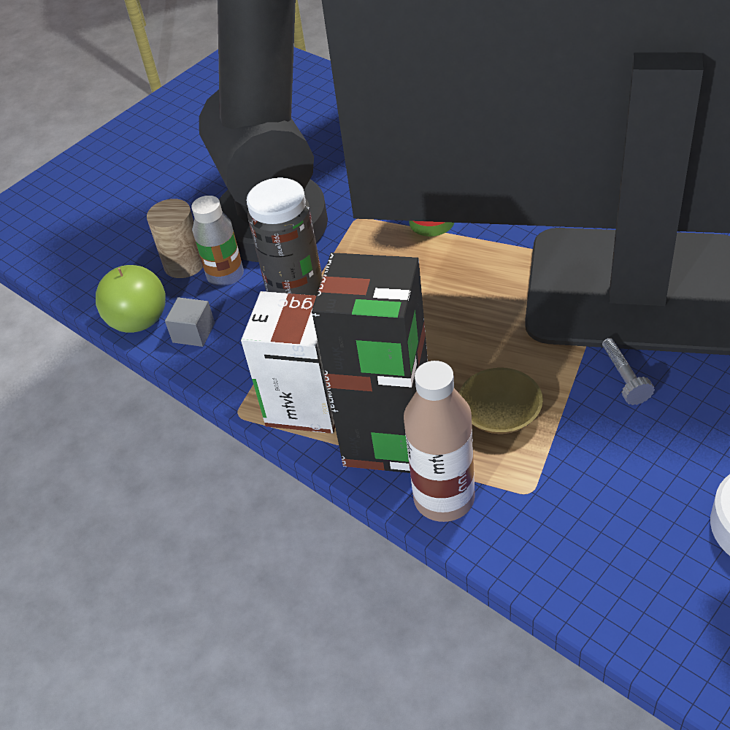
### Based on this photo, what's the distance between the bowl located at (501, 399) and the cylinder located at (174, 237)?
[A] 40 centimetres
[B] 82 centimetres
A

### How much is the width of the cylinder located at (174, 237)? I need it in cm. A rough figure will do.
4 centimetres.

### Can I get the width of the bottle located at (216, 242)?
[A] 3 centimetres
[B] 4 centimetres
[C] 6 centimetres
B

### Ignore everything else; how wide is the cube located at (190, 321)?
[A] 2 centimetres
[B] 5 centimetres
B

### Give the 3D distance separating the bottle located at (216, 242) and the cube located at (190, 321).
[A] 6 centimetres
[B] 10 centimetres
B

### depth from camera for the bottle located at (216, 242)
[A] 108 centimetres
[B] 40 centimetres
[C] 65 centimetres
A

### How long is the bottle located at (216, 242), as best you can tell?
[A] 22 centimetres
[B] 98 centimetres
[C] 10 centimetres
[D] 46 centimetres
C

### I'm curious how long the cylinder located at (174, 237) is.
[A] 9 centimetres
[B] 14 centimetres
A

